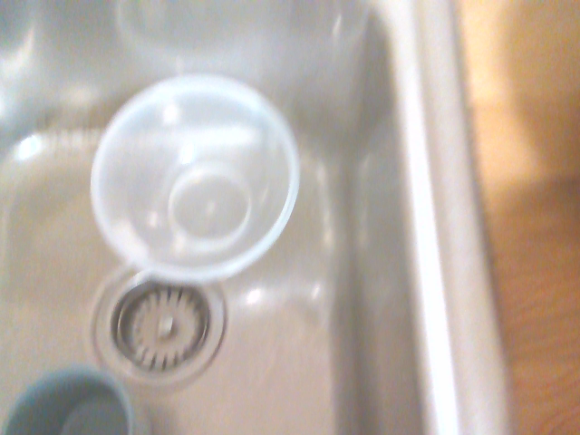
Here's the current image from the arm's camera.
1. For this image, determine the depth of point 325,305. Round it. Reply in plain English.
The depth is 18 inches.
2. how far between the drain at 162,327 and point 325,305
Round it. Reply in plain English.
Estimated: 5 inches.
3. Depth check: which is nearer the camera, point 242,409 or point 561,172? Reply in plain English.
Point 561,172, it seems.
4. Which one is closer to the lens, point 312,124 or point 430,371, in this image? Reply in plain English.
The closer one is point 430,371.
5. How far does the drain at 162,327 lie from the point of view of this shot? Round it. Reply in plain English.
It's about 18 inches away.
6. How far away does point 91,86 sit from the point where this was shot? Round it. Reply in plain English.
Its depth is about 19 inches.
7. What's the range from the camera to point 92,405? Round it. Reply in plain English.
Around 17 inches.
